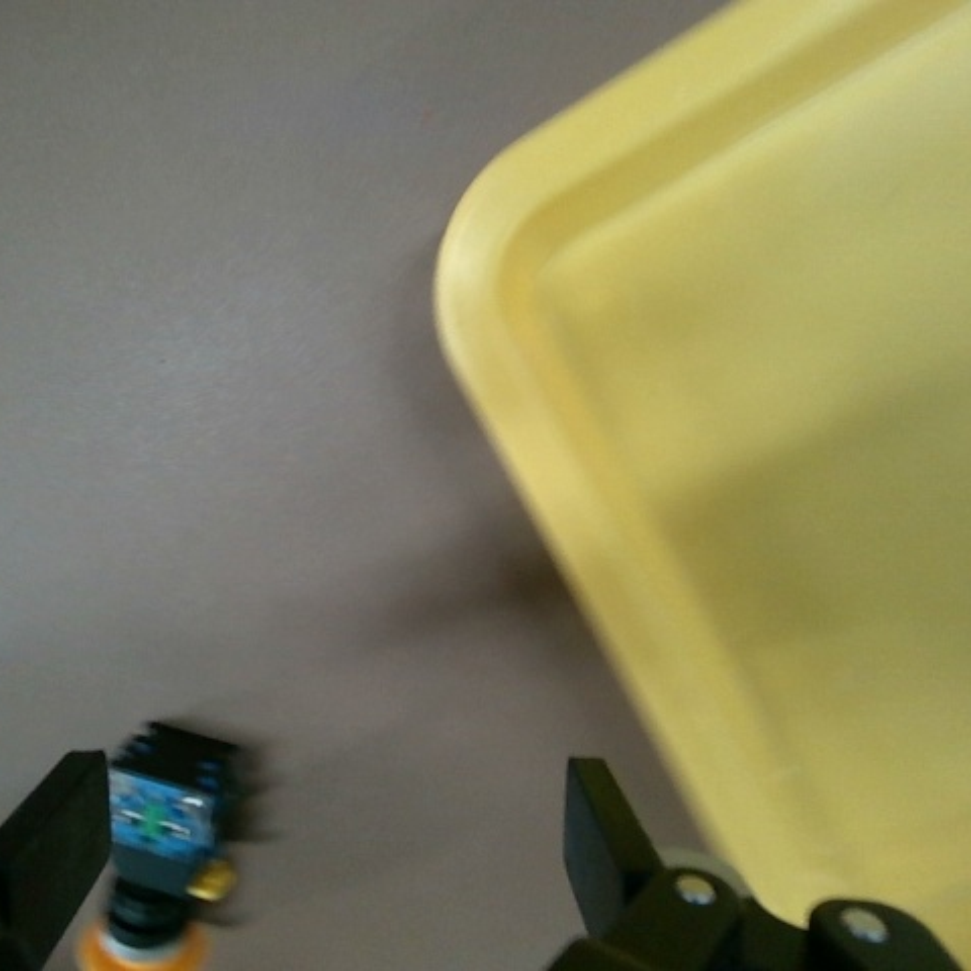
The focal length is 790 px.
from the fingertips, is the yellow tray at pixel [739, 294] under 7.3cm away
No
